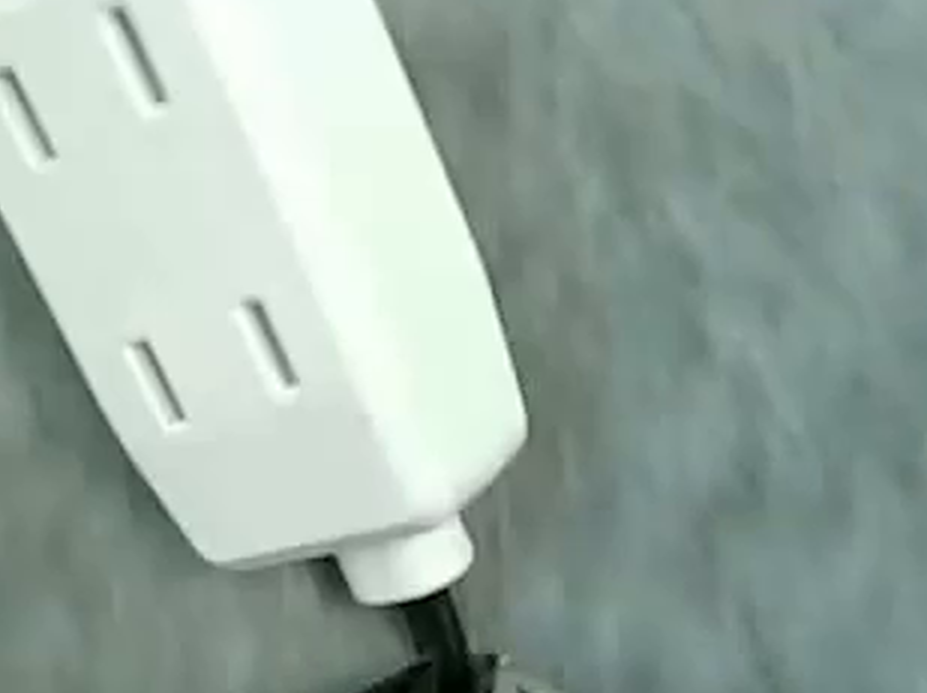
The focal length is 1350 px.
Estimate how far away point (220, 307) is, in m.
0.119
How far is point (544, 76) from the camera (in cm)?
12.7
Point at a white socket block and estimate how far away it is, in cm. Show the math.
Location: (232, 208)
Edges: (71, 348), (441, 170)
Span in the image = sqrt((441 - 71)**2 + (348 - 170)**2) = 411 px
Physical span ~ 3.8 cm
Distance = focal length * physical span / span in the image = 1350 * 3.8 / 411 = 12.5 cm
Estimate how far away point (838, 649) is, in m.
0.125
